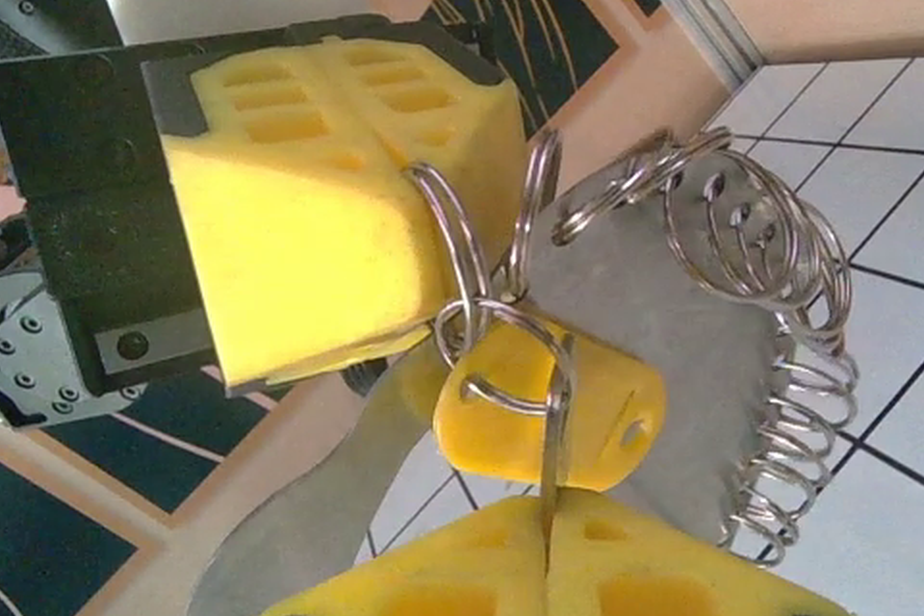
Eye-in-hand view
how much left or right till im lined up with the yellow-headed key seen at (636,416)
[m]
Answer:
Just about 0.014 m right.
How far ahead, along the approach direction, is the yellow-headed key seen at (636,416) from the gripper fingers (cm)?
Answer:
The yellow-headed key seen at (636,416): 2.8 cm.
